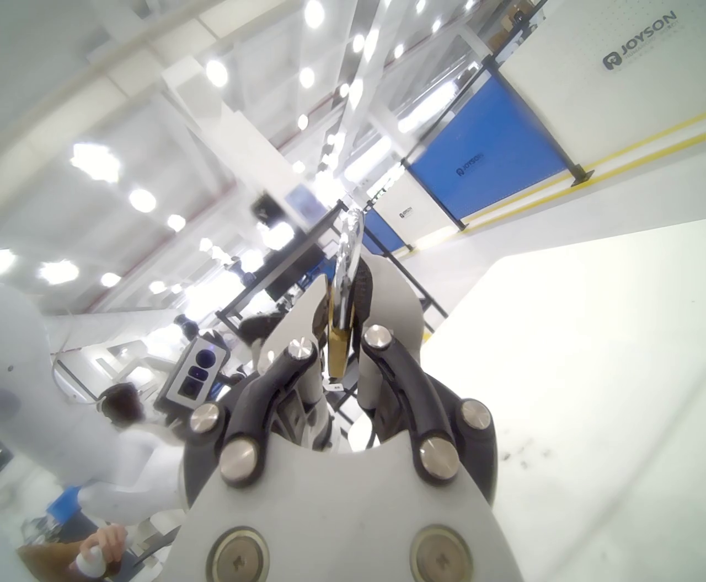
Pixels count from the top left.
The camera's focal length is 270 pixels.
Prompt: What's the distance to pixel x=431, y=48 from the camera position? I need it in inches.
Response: around 232.5 inches

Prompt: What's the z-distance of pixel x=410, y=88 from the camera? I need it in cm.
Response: around 660.6 centimetres

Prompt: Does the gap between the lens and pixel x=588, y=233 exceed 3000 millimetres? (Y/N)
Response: N

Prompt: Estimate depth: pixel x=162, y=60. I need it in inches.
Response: around 113.2 inches

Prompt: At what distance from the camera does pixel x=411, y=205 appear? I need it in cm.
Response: around 346.3 centimetres

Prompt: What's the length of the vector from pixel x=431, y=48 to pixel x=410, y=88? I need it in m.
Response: around 0.929 metres

